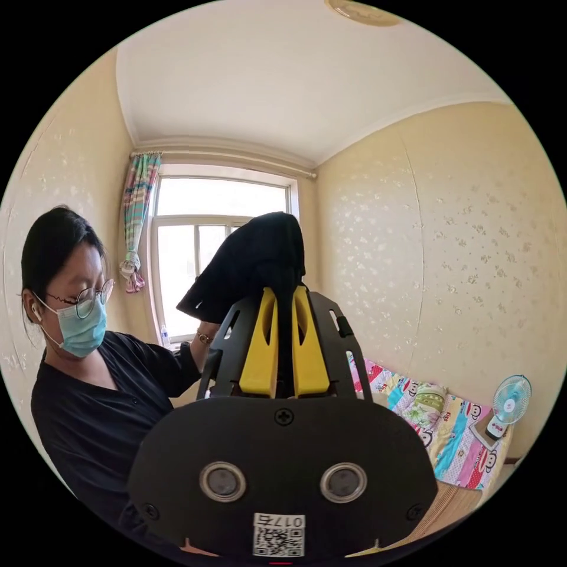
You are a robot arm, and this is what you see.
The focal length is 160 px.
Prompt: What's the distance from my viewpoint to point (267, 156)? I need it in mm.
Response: 1788 mm

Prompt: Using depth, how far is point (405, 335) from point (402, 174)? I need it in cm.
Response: 155 cm

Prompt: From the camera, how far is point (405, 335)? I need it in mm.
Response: 1292 mm

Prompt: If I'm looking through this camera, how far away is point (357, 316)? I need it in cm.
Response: 184 cm

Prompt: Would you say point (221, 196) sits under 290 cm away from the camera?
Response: Yep

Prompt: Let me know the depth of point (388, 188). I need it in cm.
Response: 127 cm

